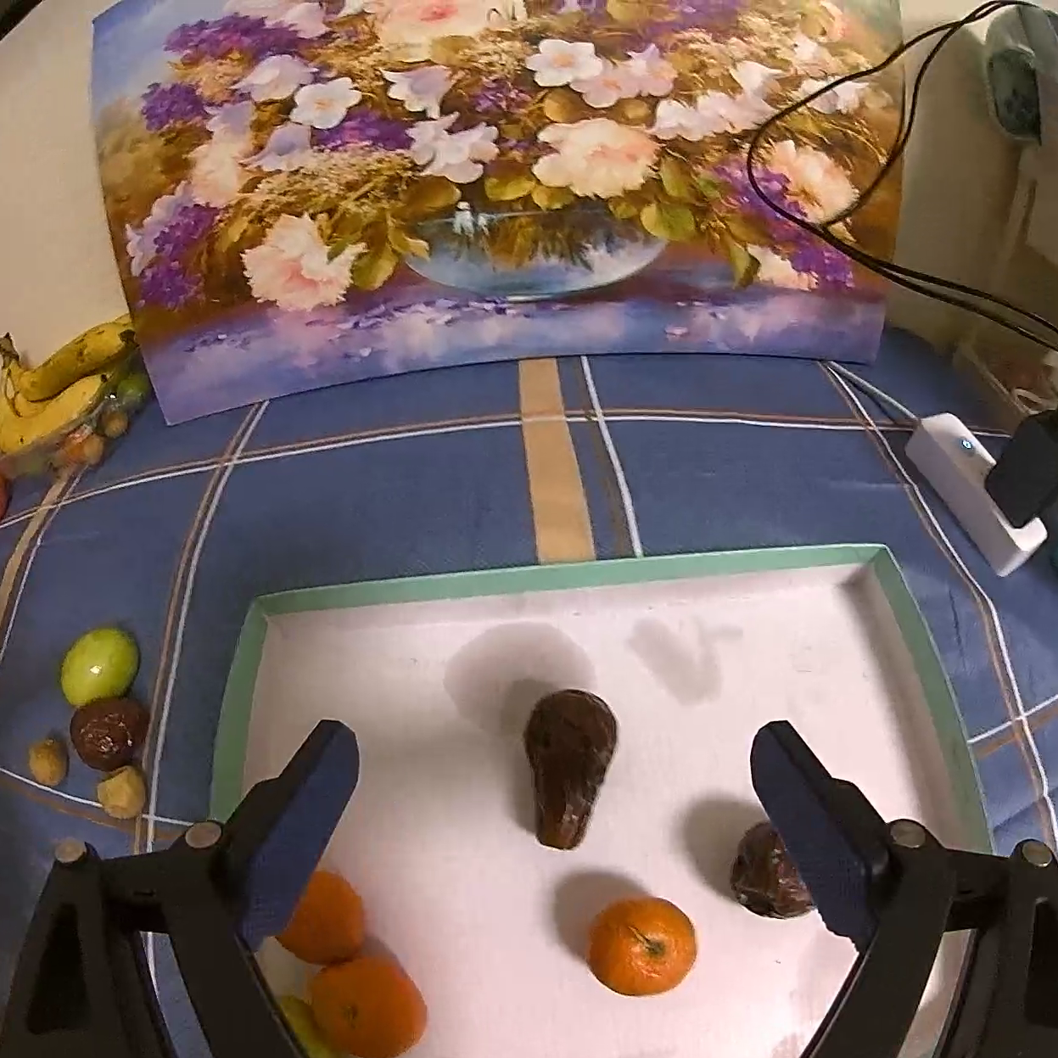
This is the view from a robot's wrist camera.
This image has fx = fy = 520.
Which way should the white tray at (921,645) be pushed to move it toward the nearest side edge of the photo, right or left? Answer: Right
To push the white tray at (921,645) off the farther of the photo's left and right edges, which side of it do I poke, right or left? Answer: Right
